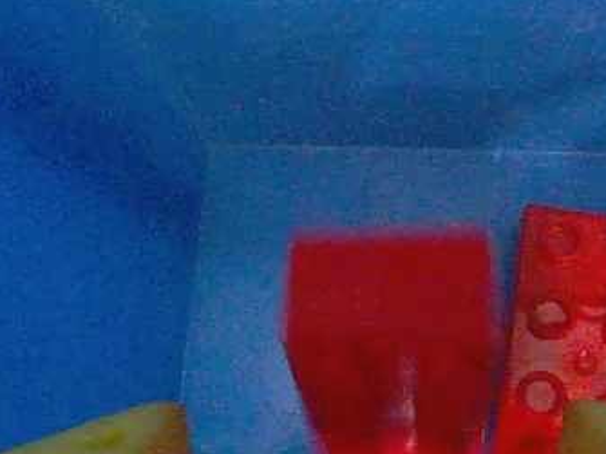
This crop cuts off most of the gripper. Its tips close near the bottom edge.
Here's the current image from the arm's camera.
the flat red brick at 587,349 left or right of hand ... Right.
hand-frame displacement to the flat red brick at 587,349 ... Right: 4.4 cm / down: 2.4 cm / forward: 4.6 cm.
